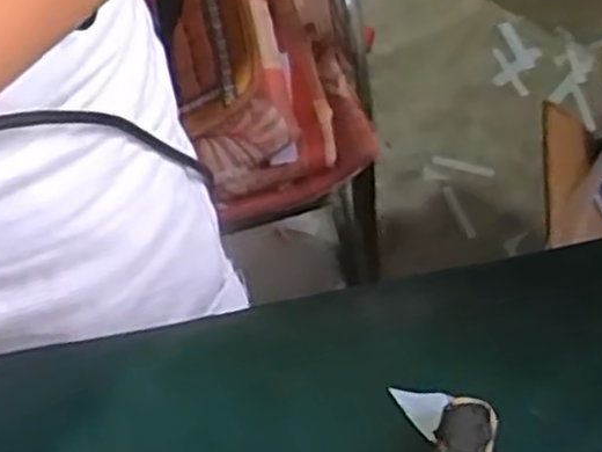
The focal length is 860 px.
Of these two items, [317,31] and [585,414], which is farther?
[317,31]

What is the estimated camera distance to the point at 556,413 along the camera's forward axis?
34.3cm

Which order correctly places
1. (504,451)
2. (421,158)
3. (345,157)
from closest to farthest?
(504,451) < (345,157) < (421,158)

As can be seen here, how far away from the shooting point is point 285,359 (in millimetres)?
360

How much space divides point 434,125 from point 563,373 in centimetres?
96.4

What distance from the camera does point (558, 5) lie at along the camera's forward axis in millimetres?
1450

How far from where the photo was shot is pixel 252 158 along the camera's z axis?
69.9cm

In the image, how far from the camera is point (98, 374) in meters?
0.361

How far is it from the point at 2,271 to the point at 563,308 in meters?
0.239

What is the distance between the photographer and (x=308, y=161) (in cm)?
71.7

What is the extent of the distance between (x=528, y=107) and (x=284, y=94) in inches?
25.56

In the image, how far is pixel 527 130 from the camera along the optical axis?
4.116 ft

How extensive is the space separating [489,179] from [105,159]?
932 mm

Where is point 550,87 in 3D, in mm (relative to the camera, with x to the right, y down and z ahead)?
(375, -208, 1290)

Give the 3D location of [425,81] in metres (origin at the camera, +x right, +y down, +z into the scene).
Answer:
(0.199, -0.228, 1.385)

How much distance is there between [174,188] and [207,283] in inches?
2.44

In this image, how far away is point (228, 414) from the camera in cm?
34.8

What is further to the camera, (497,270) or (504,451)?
(497,270)

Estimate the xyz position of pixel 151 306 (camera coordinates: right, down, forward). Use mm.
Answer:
(-71, 39, 420)

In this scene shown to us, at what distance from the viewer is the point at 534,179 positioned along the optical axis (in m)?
1.238

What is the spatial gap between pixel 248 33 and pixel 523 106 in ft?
2.145

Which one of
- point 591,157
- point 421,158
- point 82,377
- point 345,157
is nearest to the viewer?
point 82,377

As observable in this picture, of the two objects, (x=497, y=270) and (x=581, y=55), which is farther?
(x=581, y=55)
